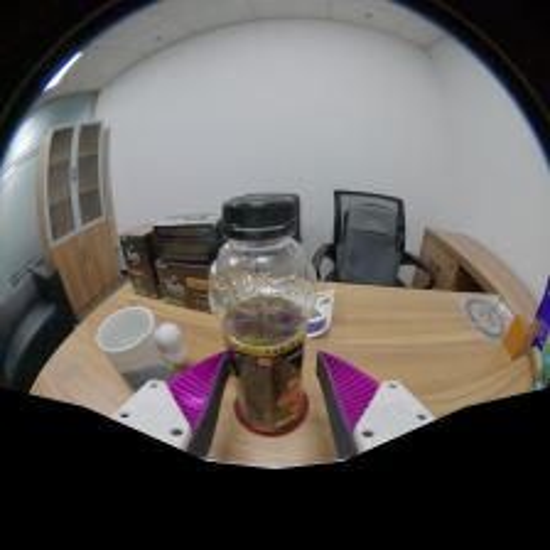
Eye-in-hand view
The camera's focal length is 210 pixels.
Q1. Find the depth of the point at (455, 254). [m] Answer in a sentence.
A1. The estimated depth of the point at (455, 254) from the camera is 0.730 m.

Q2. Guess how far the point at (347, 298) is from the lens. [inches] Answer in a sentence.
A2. Looking through the camera, the point at (347, 298) is about 17.0 in away.

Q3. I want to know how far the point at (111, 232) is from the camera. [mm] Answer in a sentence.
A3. Measured from the camera, the point at (111, 232) is 1820 mm away.

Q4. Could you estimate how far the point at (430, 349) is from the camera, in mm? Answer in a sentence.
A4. The estimated depth of the point at (430, 349) from the camera is 278 mm.

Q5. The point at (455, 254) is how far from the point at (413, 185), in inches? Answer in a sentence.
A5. Taking depth into account, the point at (413, 185) and the point at (455, 254) are 30.8 in apart.

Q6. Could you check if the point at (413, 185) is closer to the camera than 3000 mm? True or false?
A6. true

